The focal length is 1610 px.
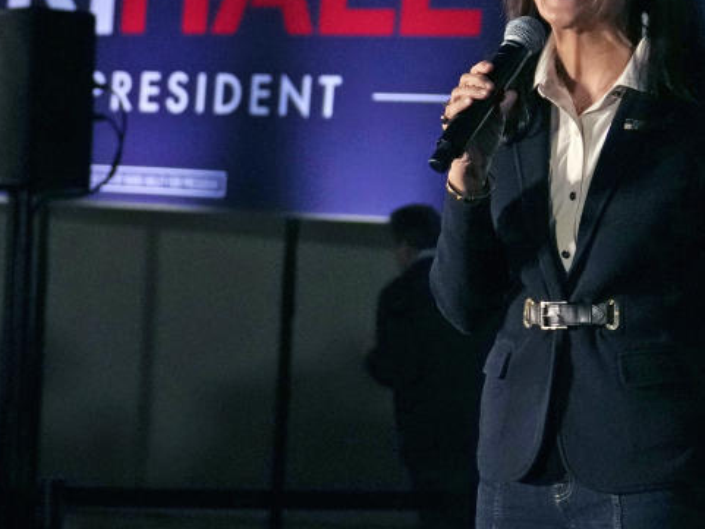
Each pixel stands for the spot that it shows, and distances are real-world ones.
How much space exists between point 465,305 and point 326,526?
7.12m

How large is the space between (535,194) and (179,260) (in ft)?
24.1

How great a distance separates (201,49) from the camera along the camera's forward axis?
615 cm

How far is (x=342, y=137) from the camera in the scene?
5817 mm

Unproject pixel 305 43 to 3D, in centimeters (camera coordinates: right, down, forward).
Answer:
(-17, -82, 597)

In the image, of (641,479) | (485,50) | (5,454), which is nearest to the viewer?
(641,479)

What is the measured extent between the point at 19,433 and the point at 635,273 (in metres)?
3.17

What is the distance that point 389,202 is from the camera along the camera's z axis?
5749 millimetres

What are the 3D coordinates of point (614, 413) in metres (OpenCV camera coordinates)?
(0.26, 0.15, 1.60)

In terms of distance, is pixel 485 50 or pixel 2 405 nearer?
pixel 2 405

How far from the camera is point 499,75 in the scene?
5.60 feet

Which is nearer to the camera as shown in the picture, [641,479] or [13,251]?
[641,479]

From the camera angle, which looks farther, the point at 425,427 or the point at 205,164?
the point at 205,164

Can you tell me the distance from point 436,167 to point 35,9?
298 centimetres

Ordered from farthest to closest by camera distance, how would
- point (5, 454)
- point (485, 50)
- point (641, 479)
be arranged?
point (485, 50)
point (5, 454)
point (641, 479)

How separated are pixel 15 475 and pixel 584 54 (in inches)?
123

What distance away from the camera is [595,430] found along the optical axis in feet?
5.26

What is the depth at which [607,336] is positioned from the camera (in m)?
1.64

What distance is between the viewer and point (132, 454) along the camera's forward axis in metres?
9.01

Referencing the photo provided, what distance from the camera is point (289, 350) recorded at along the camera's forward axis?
6708 millimetres

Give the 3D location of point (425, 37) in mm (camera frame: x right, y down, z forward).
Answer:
(260, -806, 5706)

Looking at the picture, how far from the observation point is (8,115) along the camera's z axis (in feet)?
14.7

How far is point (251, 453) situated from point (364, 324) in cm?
96
